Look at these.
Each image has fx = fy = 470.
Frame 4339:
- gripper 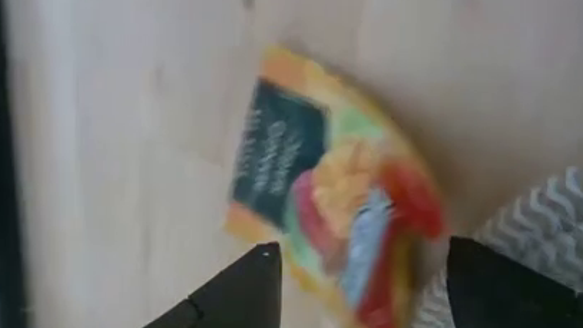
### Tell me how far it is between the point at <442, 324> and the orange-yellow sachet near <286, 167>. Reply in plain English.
In the real scene, the point at <442, 324> and the orange-yellow sachet near <286, 167> are separated by 59 millimeters, point to point.

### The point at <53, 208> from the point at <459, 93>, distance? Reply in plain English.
Straight-line distance, the point at <53, 208> to the point at <459, 93>: 221 millimeters.

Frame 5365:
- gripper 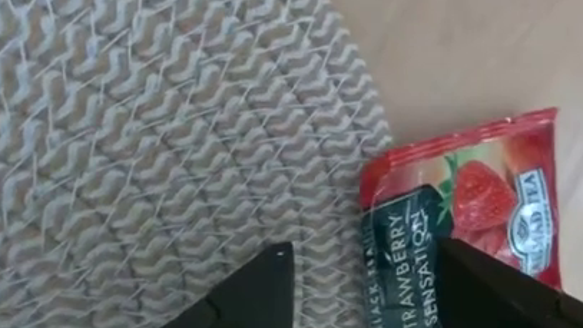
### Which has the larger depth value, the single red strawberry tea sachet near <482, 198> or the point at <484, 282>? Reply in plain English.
Checking the single red strawberry tea sachet near <482, 198> against the point at <484, 282>, the farther from the camera turns out to be the single red strawberry tea sachet near <482, 198>.

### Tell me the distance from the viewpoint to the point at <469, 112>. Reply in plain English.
The depth of the point at <469, 112> is 138 millimeters.

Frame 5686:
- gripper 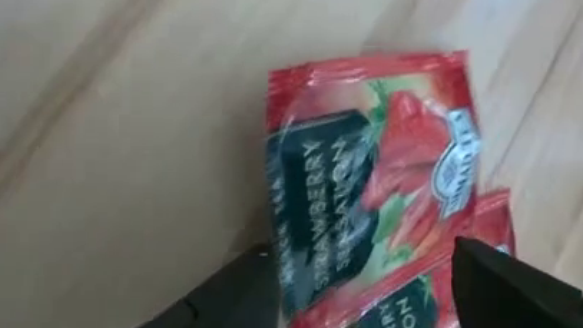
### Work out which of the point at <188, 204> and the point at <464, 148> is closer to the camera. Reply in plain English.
Comparing the point at <188, 204> with the point at <464, 148>, the nearer to the camera is the point at <188, 204>.

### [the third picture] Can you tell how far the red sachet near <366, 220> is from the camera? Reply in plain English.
The z-distance from the camera to the red sachet near <366, 220> is 101 millimeters.

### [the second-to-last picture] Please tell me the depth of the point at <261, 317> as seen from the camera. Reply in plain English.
The z-distance from the camera to the point at <261, 317> is 74 millimeters.

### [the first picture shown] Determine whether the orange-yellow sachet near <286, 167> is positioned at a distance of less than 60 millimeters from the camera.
nope

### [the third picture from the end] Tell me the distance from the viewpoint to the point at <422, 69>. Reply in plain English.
The camera's distance to the point at <422, 69> comes out to 112 millimeters.

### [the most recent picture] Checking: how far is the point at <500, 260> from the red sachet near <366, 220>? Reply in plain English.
Going straight from the point at <500, 260> to the red sachet near <366, 220> covers 28 millimeters.

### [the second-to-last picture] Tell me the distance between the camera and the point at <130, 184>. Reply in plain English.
The point at <130, 184> has a depth from the camera of 99 millimeters.

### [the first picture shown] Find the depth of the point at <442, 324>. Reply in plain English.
Looking through the camera, the point at <442, 324> is about 113 millimeters away.

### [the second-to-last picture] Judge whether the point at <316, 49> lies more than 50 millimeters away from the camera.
yep

